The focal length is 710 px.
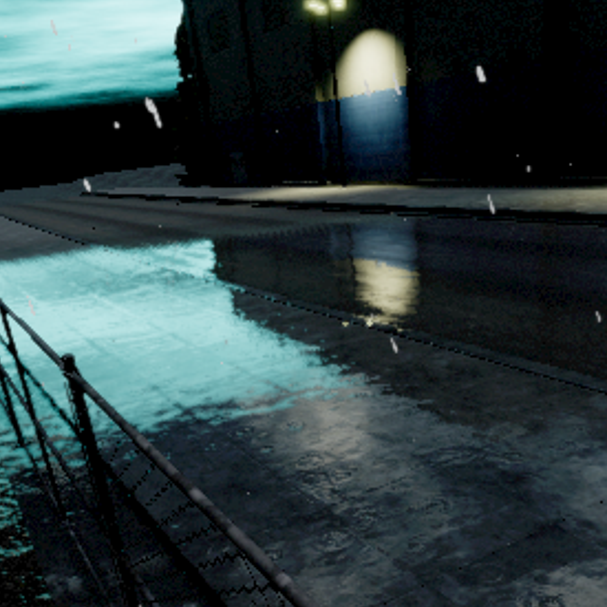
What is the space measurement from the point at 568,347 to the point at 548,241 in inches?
388

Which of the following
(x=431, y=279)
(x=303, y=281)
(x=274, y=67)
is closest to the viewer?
(x=431, y=279)

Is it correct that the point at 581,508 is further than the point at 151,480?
No

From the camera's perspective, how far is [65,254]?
2724cm

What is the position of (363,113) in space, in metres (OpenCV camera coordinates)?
(3.81, -11.38, 48.01)

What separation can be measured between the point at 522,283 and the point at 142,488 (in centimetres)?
1048

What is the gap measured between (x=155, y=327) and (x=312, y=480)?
7.82 meters

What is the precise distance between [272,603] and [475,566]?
1.48 metres

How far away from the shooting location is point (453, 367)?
9.26 m

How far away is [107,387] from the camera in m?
10.2

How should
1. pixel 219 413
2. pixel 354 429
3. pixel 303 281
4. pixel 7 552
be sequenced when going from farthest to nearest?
pixel 303 281 → pixel 219 413 → pixel 354 429 → pixel 7 552

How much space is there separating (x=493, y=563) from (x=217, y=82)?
65.1 metres

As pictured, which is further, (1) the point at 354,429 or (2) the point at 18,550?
(1) the point at 354,429

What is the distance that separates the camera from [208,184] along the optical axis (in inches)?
3006

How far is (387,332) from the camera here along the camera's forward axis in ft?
37.3

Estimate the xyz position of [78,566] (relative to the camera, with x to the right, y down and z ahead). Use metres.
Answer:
(-1.93, 2.23, 5.75)

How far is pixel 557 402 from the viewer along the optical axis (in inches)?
301

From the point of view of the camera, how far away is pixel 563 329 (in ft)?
37.1

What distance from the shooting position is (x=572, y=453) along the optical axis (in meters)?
6.36

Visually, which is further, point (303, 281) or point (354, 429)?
point (303, 281)

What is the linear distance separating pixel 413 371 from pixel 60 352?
6.63m

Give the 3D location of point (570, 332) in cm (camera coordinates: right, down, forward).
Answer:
(420, 49, 1115)

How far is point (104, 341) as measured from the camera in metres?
13.1
